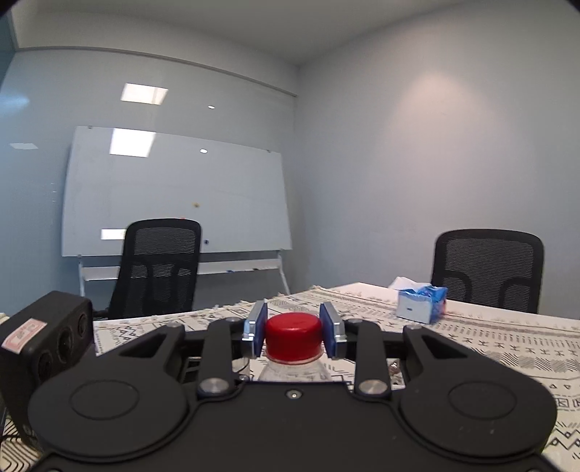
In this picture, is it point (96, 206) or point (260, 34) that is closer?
point (96, 206)

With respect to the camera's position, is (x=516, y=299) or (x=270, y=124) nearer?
(x=516, y=299)

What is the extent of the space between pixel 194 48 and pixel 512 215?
274.1 centimetres

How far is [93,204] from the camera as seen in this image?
1384mm

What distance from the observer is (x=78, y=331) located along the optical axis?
12.6 cm

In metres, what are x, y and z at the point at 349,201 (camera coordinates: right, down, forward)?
(0.441, -0.308, 2.067)

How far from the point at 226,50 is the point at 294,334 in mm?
2734

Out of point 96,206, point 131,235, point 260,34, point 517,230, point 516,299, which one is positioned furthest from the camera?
point 260,34

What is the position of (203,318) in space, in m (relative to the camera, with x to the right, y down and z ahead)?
(-0.218, 0.188, 0.619)

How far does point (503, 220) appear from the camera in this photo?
121.2 cm

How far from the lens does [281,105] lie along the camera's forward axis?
96.42 inches

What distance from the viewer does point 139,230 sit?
1038 mm

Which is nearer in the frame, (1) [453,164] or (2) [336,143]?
(1) [453,164]

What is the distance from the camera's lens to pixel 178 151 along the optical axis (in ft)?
5.901

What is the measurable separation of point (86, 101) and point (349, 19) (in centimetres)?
222.5

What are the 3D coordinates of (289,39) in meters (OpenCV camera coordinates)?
(-0.036, -1.929, 2.073)

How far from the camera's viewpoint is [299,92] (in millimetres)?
2505

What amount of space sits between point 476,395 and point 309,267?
2.342m

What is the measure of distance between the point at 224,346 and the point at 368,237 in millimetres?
1955

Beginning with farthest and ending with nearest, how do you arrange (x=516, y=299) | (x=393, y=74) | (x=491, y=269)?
(x=393, y=74), (x=491, y=269), (x=516, y=299)

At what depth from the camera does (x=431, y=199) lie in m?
1.574

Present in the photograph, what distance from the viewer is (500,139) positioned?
3.867 ft

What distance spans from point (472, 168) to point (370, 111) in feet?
3.058
